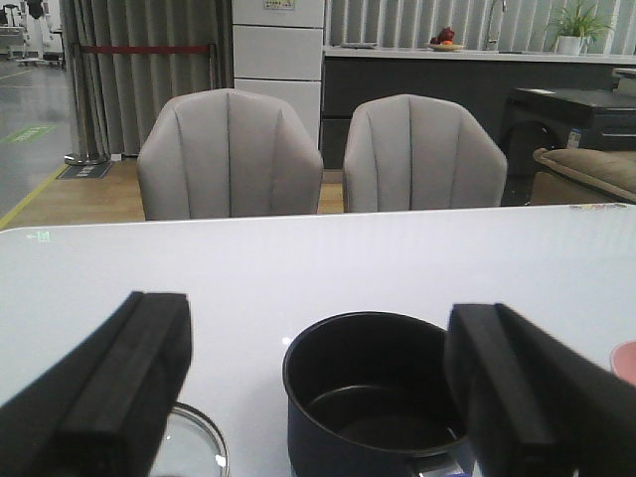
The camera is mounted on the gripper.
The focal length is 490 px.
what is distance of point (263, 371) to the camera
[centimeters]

52.6 centimeters

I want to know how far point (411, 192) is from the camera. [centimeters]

146.9 centimeters

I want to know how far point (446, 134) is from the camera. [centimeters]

143.1 centimeters

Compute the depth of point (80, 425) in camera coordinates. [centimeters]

7.1 centimeters

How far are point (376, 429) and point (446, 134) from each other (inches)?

44.1 inches

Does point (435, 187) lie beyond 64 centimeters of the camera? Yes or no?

yes

